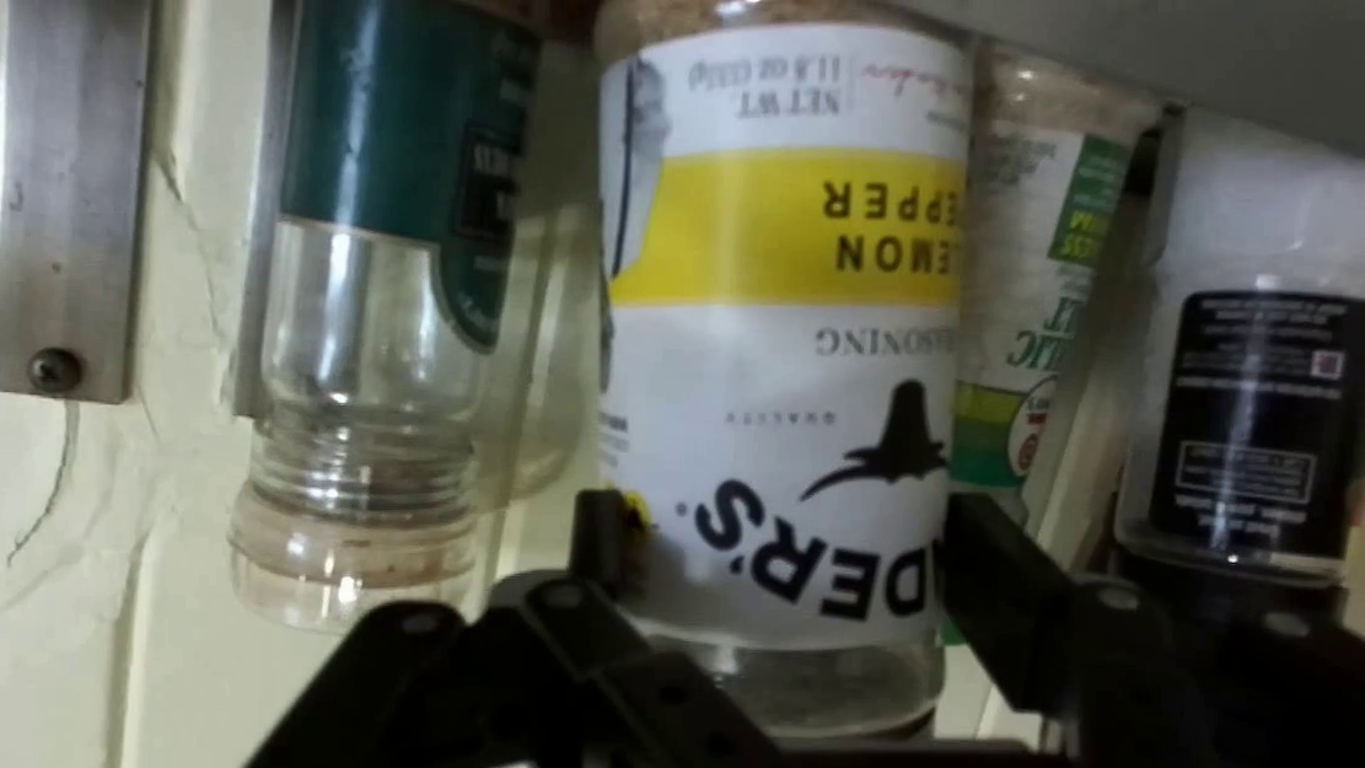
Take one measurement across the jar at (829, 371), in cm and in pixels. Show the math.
Actual size ≈ 5.7 cm
Opposite edges: (606, 371), (955, 371)
Apparent size = 955 - 606 = 349 px
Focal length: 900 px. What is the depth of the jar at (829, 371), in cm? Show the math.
Depth = focal length * actual size / apparent size = 900 * 5.7 / 349 = 14.7 cm
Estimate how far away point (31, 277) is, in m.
0.18
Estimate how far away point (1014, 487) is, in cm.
20.4
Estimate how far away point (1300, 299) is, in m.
0.18
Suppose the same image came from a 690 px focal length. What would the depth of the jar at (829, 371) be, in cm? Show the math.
Depth = focal length * actual size / apparent size = 690 * 5.7 / 349 = 11.3 cm
